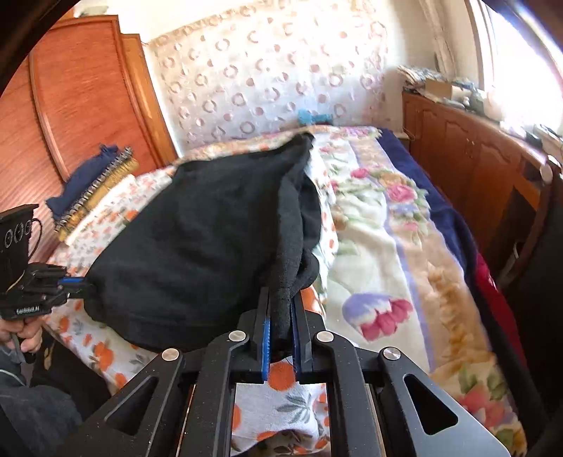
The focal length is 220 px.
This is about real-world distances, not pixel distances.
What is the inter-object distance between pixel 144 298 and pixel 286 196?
0.15 meters

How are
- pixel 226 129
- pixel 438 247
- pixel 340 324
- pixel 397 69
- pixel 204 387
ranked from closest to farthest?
pixel 204 387
pixel 340 324
pixel 438 247
pixel 397 69
pixel 226 129

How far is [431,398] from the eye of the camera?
0.04 metres

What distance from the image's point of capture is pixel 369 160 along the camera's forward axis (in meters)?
0.85

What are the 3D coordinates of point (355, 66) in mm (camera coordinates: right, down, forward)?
(620, -1477, 1340)

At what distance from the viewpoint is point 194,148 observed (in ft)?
6.91

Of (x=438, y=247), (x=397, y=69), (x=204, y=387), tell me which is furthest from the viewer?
(x=397, y=69)

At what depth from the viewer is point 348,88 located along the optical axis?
4.934 feet

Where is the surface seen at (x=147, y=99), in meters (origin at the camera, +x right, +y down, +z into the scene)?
(-1.353, -1.413, 1.544)

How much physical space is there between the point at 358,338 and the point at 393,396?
0.36 metres

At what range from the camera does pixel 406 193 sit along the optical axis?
642mm

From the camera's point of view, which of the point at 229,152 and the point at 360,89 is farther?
the point at 360,89

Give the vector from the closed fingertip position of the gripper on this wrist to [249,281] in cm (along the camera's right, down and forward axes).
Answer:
(-2.5, -0.6, 2.5)

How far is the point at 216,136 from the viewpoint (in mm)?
2003

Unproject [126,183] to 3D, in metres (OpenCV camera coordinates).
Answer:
(-0.414, -0.149, 0.457)

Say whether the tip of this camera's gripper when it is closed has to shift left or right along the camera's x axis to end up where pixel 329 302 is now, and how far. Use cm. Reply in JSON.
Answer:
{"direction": "right", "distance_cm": 9.7}

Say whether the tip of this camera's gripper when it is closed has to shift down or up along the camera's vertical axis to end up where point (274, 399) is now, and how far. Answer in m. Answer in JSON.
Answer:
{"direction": "down", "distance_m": 0.059}

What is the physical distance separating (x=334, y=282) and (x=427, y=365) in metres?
0.27

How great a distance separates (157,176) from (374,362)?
0.53 meters

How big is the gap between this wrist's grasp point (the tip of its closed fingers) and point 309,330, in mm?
50

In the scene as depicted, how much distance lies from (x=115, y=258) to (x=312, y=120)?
1.91 metres

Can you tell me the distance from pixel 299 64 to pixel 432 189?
161.3 cm

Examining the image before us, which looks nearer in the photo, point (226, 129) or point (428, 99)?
point (428, 99)

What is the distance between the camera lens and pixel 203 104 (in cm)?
175.3

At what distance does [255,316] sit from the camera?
91mm

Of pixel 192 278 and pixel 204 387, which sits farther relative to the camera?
pixel 192 278

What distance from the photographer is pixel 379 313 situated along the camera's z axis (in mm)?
383
